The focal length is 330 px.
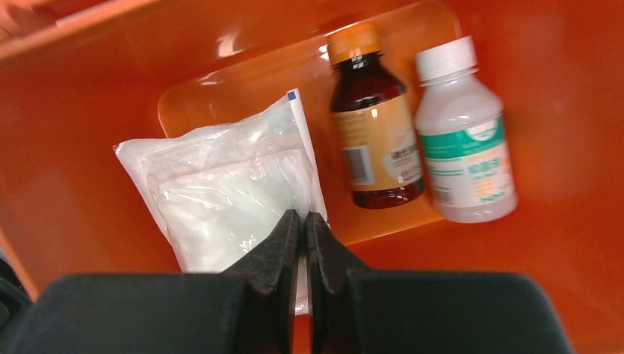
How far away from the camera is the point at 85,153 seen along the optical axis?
0.15 meters

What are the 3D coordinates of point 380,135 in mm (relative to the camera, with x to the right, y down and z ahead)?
(36, -22, 170)

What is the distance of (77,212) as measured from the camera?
136mm

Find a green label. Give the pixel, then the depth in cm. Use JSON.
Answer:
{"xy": [465, 159], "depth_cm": 17.3}

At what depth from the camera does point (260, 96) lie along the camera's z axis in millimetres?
209

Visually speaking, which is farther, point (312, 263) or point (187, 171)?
point (187, 171)

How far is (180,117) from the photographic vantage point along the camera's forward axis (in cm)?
21.4

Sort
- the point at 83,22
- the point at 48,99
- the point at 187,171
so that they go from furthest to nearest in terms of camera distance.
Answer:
the point at 187,171
the point at 48,99
the point at 83,22

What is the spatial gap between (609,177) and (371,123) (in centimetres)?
9.9

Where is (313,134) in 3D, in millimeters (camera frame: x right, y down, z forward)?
(1, -28, 214)

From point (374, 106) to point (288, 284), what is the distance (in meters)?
0.12

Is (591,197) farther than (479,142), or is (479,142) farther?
(479,142)

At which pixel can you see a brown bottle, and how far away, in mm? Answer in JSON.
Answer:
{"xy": [375, 140], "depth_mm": 171}

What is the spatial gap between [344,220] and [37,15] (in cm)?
18.8

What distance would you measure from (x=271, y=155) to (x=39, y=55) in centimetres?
8.7

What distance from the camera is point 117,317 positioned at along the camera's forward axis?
0.098 ft

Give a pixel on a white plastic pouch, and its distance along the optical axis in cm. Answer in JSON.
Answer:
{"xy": [226, 193], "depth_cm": 15.4}

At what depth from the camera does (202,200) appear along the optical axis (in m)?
0.15

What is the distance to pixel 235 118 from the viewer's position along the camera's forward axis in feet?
0.70

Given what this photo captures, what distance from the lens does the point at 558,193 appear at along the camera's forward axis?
157 millimetres
